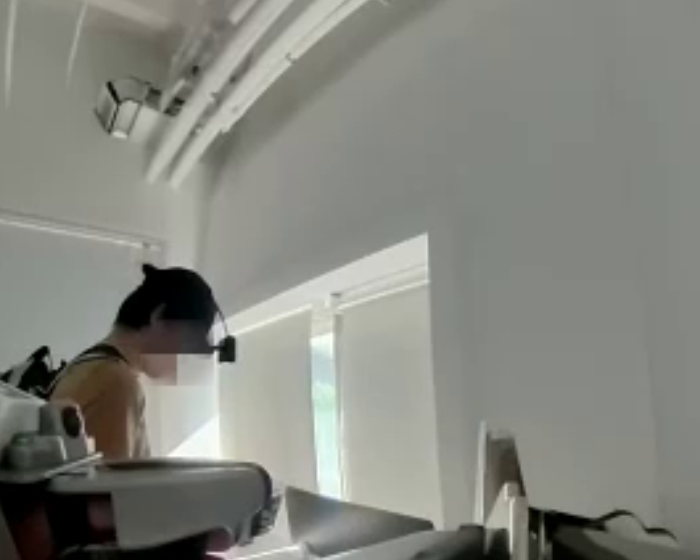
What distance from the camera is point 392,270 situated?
145.8 centimetres

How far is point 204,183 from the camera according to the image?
3157mm

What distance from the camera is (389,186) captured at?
1.371 m

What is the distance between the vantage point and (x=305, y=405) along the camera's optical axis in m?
1.858

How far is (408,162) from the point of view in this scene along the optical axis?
132.0 centimetres

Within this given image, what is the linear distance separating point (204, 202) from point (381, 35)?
1915 mm

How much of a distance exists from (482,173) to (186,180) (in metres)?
2.596

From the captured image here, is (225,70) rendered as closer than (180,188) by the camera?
Yes

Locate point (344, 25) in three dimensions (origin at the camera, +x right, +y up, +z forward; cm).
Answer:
(-10.6, 130.8, 201.6)

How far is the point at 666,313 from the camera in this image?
59.6 centimetres

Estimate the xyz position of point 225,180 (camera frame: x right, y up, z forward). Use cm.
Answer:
(-85.2, 66.2, 287.4)

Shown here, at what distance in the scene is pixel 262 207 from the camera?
2.226m

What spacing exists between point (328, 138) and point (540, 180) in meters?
1.123

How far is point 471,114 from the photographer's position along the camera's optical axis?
1.136 metres

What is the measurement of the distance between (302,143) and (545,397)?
1.663 meters

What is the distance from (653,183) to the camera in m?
0.664

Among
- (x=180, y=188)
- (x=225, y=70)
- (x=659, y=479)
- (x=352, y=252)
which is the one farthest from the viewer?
(x=180, y=188)

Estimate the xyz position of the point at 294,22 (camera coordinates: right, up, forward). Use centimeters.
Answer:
(-29.7, 107.8, 167.3)

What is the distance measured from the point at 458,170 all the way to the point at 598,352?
26.25 inches

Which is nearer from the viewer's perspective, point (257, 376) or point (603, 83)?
point (603, 83)

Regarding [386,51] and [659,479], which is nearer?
[659,479]

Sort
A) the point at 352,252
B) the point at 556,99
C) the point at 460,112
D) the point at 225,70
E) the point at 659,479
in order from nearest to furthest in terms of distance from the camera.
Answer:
the point at 659,479
the point at 556,99
the point at 460,112
the point at 352,252
the point at 225,70

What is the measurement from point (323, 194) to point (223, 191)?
4.546 feet
